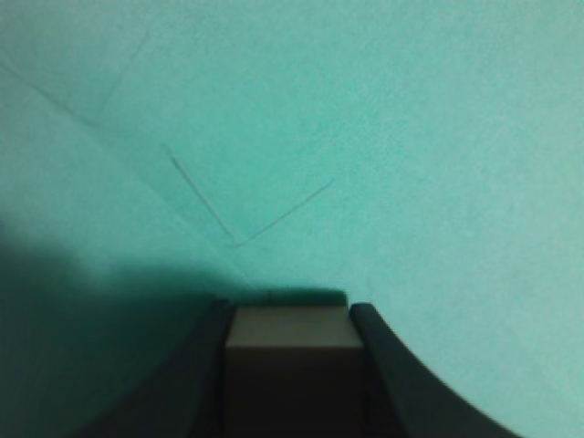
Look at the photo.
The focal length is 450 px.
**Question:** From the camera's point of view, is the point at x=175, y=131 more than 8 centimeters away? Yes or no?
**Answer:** Yes

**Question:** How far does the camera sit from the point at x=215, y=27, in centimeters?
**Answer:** 11

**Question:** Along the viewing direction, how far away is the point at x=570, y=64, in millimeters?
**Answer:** 120

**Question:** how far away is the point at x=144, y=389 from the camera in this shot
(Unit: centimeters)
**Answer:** 7

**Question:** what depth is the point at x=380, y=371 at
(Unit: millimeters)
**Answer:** 80

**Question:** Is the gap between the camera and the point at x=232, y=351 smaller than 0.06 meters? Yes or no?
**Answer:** No

